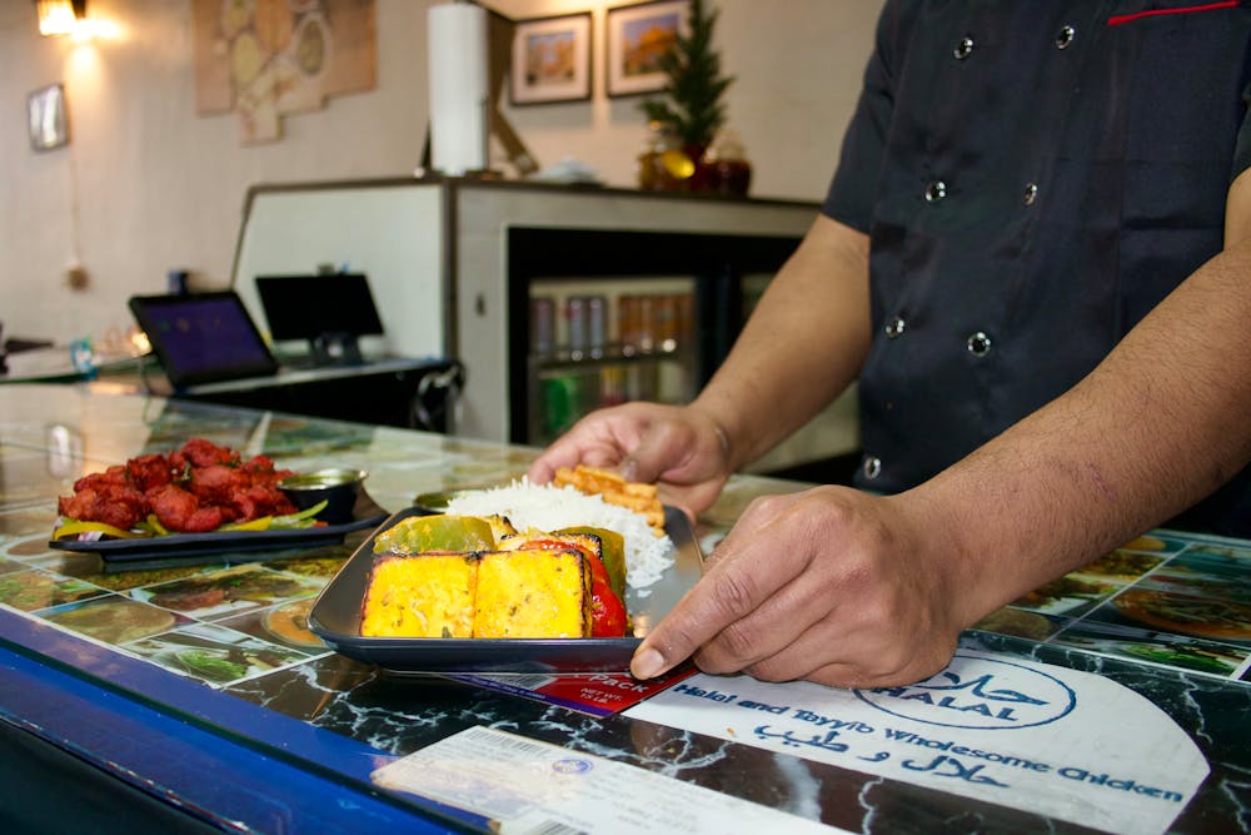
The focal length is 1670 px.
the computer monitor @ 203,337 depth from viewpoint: 313.0 cm
